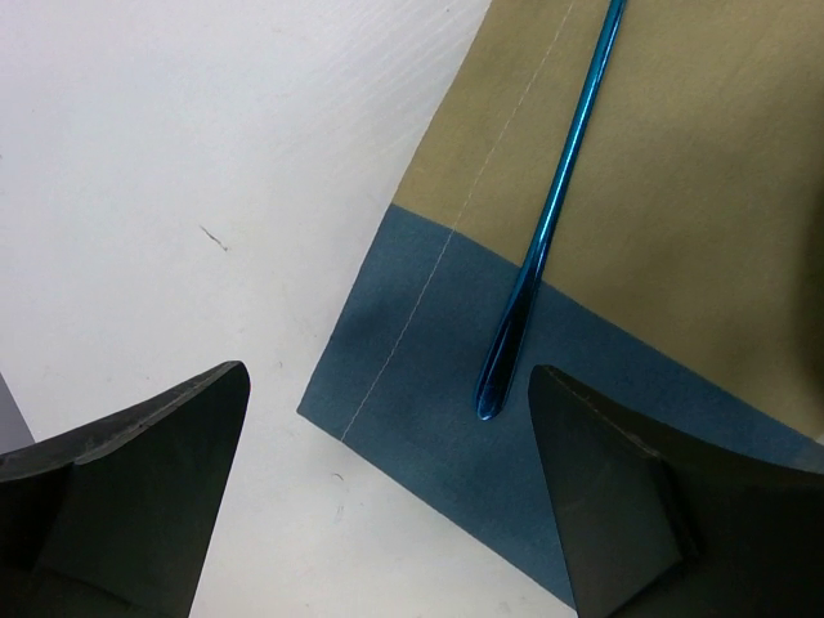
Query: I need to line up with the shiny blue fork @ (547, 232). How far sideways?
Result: Right 5.0 cm.
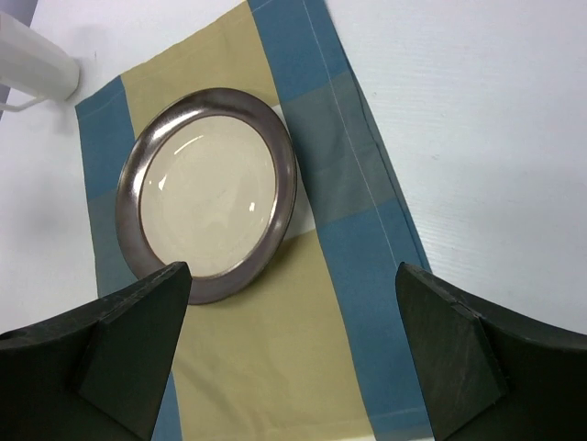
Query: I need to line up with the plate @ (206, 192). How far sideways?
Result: Left 9.0 cm.
